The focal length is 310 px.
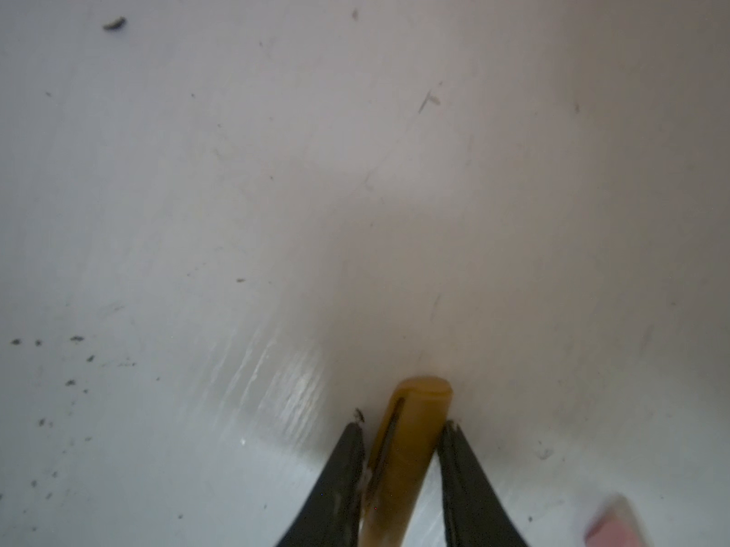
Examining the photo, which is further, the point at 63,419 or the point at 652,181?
the point at 63,419

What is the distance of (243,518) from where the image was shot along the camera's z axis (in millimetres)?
107

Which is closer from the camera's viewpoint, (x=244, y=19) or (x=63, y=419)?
(x=244, y=19)

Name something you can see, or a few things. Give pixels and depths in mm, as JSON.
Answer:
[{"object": "brown cap", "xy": [420, 393], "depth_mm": 88}]

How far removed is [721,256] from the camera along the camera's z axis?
0.08 meters

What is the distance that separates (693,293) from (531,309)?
49 millimetres

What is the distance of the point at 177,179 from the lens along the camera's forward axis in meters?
0.09

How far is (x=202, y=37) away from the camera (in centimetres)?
8.5

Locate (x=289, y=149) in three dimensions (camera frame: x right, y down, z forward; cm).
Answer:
(-2.0, -3.2, 8.7)

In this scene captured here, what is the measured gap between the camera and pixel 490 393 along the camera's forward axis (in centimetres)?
9.3

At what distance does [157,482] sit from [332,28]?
0.14 metres

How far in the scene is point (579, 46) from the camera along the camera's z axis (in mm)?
75

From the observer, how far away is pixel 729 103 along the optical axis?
72mm

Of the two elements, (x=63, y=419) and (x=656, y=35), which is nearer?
(x=656, y=35)

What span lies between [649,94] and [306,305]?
11.2 cm

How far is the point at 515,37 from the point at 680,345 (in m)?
0.10

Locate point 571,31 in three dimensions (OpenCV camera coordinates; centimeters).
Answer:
(5.6, -6.1, 7.5)

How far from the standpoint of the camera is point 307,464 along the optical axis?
10.3 cm
